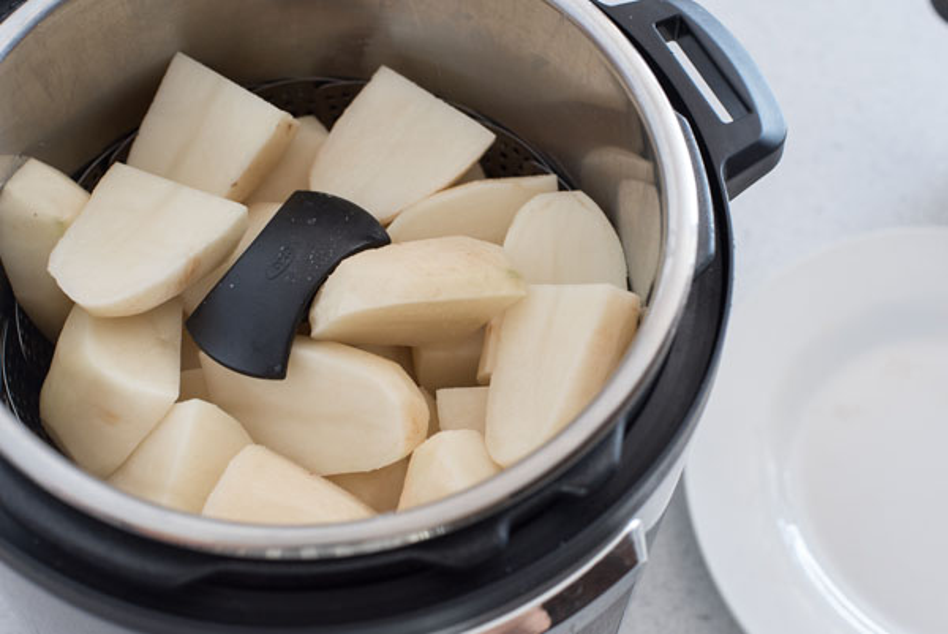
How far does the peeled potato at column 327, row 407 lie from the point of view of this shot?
It's roughly 21.6 inches from the lens.
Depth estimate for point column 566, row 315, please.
21.3 inches, roughly.
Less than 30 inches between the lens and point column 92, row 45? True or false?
True
